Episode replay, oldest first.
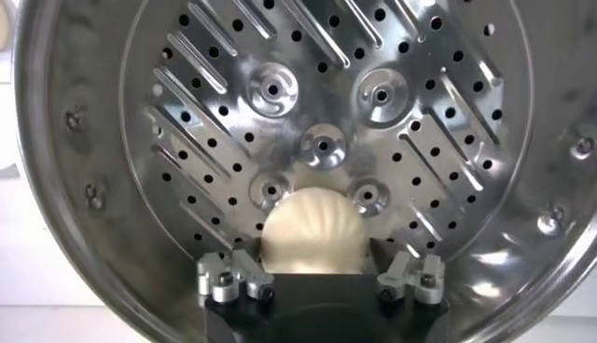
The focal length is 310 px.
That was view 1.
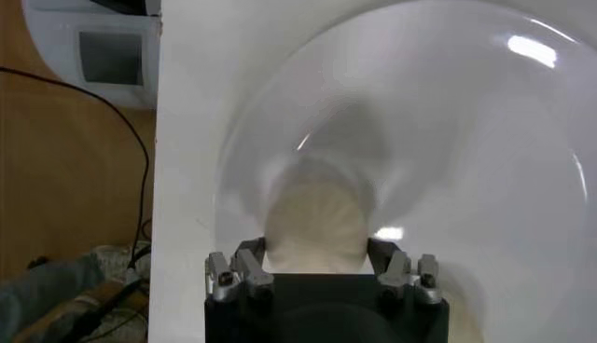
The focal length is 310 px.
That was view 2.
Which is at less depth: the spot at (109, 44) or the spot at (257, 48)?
spot at (257, 48)
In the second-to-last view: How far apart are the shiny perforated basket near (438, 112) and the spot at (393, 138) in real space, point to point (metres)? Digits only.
0.03
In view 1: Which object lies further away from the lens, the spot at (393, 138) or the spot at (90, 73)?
spot at (393, 138)
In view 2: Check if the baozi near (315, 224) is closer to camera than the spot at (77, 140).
Yes
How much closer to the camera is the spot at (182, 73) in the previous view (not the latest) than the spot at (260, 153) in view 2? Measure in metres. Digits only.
0.03
